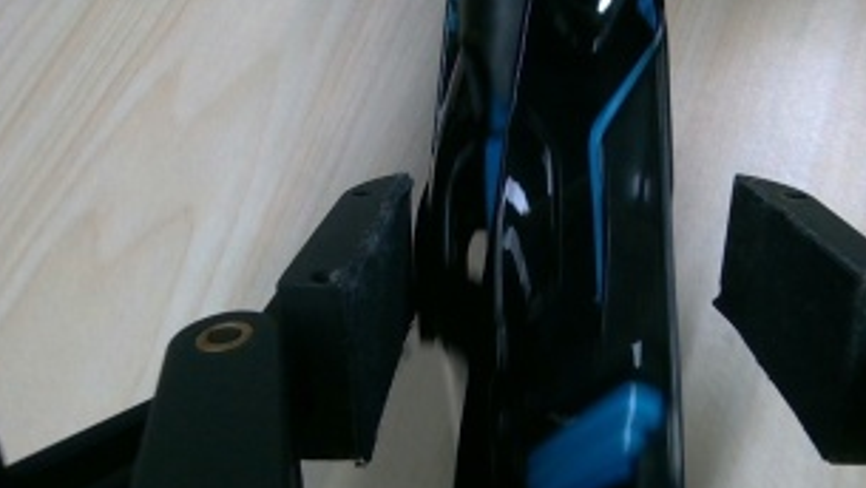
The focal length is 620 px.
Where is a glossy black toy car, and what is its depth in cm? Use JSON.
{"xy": [543, 214], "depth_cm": 7.9}
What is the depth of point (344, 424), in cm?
7.0
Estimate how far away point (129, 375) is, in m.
0.13
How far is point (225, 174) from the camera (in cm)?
14.5
